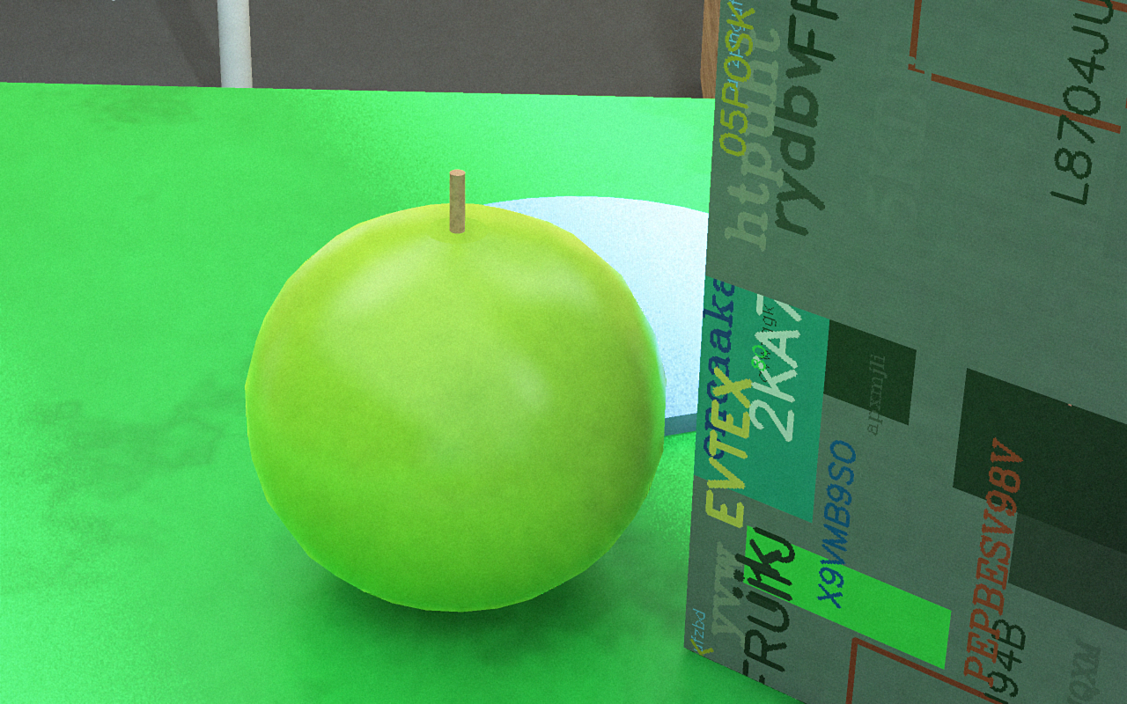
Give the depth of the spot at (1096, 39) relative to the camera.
Roughly 302 millimeters
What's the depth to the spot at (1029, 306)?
Roughly 323 millimeters
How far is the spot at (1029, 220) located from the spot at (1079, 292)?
Roughly 12 millimeters
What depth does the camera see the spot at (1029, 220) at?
Roughly 318 millimeters
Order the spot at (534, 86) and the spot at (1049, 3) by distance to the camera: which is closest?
The spot at (1049, 3)
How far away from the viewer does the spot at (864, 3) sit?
Roughly 322 millimeters
